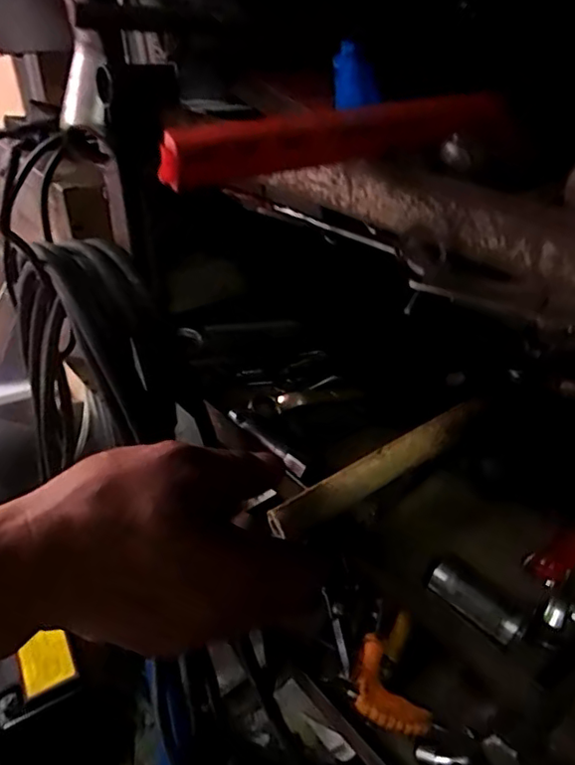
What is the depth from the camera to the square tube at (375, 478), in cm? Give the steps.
Edges: (270, 529), (484, 406)
Physical size across the line of sight ≈ 14.5 cm
Size in the image = √((484 − 270)² + (529 − 406)²) = 247 px
Focal length ≈ 590 px
Depth = focal length × physical size ÷ size in the image = 590 × 14.5 ÷ 247 = 34.6 cm
